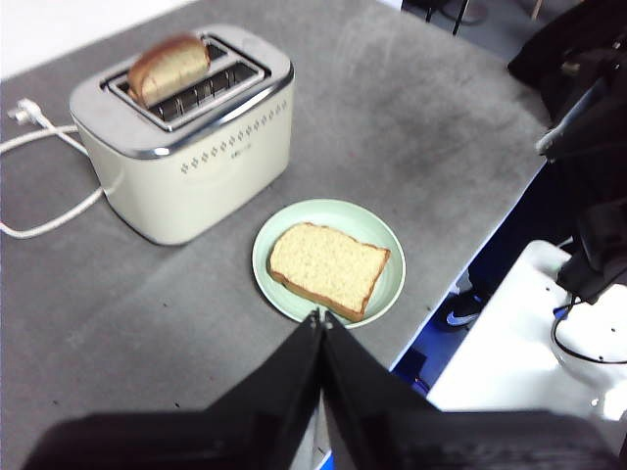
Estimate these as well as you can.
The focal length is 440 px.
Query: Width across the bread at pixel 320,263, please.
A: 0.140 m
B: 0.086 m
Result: A: 0.140 m
